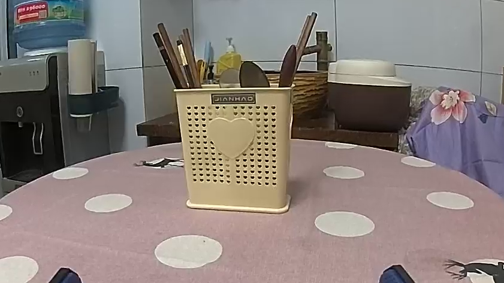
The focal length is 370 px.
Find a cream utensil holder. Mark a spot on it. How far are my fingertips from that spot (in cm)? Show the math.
Where the fingertips would meet: pixel (233, 266), depth ≈ 12.9 cm
Cream utensil holder: pixel (234, 133), depth ≈ 43.7 cm
Forward = object depth − fingertip depth = 43.7 − 12.9 = 30.8 cm
Right of the fingertips ≈ 0.4 cm
Down from the fingertips ≈ -7.3 cm
Distance = √(forward² + right² + down²) = √(30.8² + 0.4² + (-7.3)²) = 31.7 cm
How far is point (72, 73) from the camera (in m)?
1.00
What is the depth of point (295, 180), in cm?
57.2
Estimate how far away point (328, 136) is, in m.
0.97
